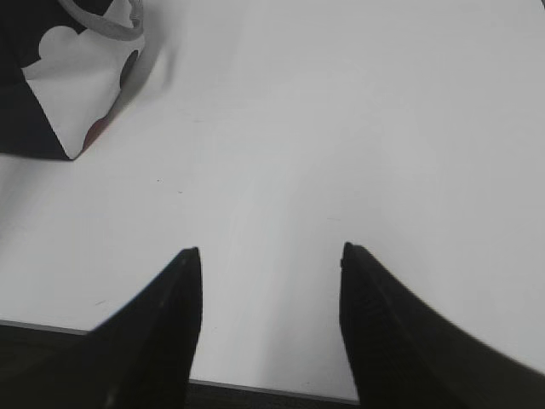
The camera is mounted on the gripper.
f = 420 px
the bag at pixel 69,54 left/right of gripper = left
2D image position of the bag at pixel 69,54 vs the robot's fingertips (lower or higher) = higher
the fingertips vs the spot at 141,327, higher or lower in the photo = higher
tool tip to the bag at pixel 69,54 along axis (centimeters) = 31.7
